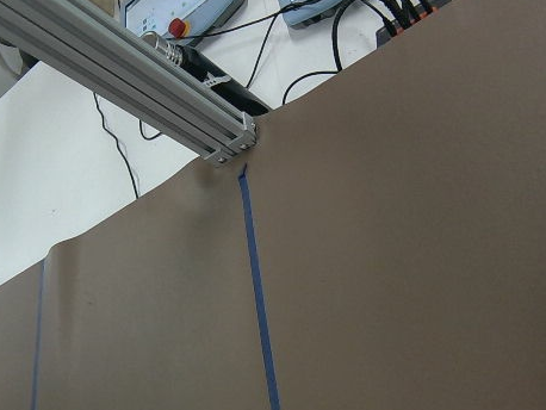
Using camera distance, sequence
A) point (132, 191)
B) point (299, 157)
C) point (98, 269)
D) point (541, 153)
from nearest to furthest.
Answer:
point (541, 153), point (299, 157), point (98, 269), point (132, 191)

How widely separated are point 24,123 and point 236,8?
2.219 ft

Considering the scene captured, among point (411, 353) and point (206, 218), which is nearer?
point (411, 353)

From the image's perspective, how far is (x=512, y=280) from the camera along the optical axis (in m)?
0.404

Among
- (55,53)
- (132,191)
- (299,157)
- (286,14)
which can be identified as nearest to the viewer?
(55,53)

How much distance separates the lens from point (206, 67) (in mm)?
632

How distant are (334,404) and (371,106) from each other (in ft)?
0.915

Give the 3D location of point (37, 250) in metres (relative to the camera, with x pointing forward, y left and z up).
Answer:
(1.067, 0.464, -0.090)

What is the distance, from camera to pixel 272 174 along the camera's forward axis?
591 mm

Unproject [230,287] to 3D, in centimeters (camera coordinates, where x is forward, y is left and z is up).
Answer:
(57.2, 4.4, -8.7)

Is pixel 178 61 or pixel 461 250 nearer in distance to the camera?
pixel 461 250

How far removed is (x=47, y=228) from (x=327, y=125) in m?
0.724

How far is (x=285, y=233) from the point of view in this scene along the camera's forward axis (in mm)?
552

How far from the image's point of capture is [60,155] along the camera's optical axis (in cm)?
114.2

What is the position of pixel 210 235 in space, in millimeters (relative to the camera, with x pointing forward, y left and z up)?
(620, 71, -34)

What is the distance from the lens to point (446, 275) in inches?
17.16

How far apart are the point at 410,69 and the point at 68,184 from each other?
77.1 centimetres

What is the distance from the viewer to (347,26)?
2.452 ft

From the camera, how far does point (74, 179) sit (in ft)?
3.515

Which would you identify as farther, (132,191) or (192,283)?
(132,191)

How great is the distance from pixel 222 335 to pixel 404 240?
212 mm

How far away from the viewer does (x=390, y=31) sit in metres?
0.650

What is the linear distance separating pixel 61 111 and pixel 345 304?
945 mm
